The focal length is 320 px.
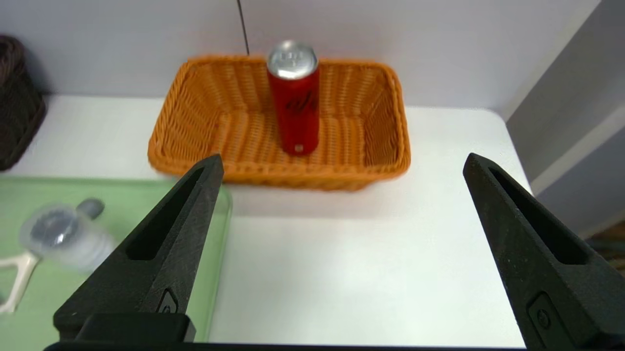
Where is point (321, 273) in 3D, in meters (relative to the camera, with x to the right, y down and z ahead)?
(0.007, 0.111, 0.366)

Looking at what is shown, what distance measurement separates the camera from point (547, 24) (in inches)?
15.64

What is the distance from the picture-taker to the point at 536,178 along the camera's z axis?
22.86 inches

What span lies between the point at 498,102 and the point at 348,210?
0.319 meters

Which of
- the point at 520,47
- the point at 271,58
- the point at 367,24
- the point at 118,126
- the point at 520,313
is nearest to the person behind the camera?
the point at 520,313

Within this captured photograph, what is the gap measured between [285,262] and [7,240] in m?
0.336

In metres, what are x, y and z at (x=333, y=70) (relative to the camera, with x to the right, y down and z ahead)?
(0.025, -0.150, 0.441)

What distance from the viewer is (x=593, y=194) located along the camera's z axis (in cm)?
61.1

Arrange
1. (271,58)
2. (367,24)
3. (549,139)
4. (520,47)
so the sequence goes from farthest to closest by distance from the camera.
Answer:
(549,139), (520,47), (367,24), (271,58)

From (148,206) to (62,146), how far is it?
188mm

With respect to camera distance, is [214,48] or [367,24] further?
[214,48]

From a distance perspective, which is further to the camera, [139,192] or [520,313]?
[139,192]

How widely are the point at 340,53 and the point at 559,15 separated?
27.3cm

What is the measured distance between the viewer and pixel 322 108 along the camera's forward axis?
478 millimetres

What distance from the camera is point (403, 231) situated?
1.303ft

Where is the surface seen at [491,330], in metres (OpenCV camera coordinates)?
(0.188, 0.163, 0.334)

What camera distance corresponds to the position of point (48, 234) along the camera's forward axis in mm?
226

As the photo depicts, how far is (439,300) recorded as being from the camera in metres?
0.351

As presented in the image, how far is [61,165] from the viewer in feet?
1.456

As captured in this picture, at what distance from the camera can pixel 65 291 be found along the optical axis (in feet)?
1.141

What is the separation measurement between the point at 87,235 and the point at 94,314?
0.760 ft
